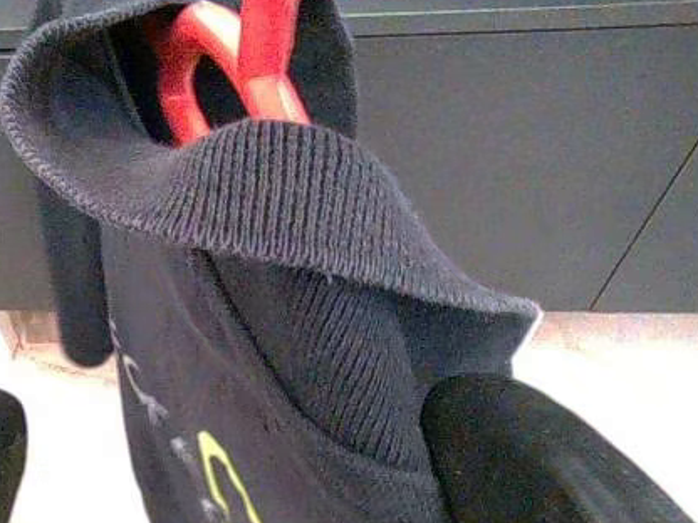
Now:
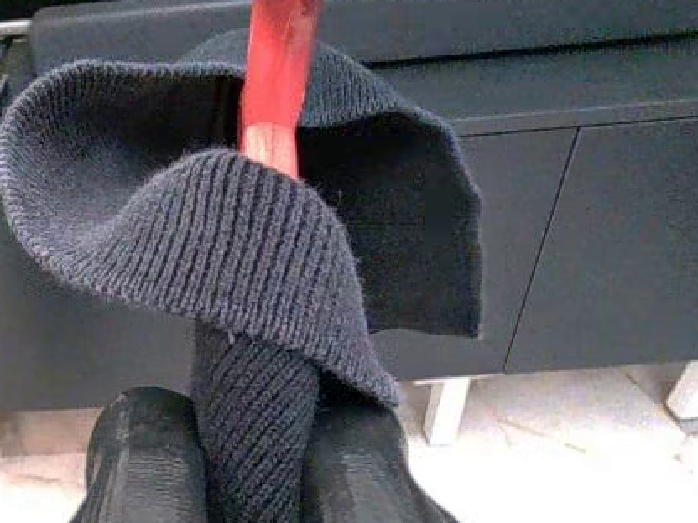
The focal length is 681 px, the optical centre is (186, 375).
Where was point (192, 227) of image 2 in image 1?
moved
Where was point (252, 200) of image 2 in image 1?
moved
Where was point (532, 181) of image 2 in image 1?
[689, 94]
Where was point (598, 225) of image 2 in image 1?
out of view
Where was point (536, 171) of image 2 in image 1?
out of view
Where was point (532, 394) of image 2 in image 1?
[612, 320]
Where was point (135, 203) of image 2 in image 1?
moved
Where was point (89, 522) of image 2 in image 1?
on the gripper
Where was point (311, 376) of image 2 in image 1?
on the gripper
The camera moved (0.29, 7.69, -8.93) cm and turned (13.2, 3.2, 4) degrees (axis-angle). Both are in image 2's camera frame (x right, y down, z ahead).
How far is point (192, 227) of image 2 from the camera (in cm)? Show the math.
In image 1: it moved, so can't triangulate
Estimated depth: about 7.2 cm
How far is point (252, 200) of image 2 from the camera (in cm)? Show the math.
In image 1: it moved, so can't triangulate
Estimated depth: about 7.2 cm
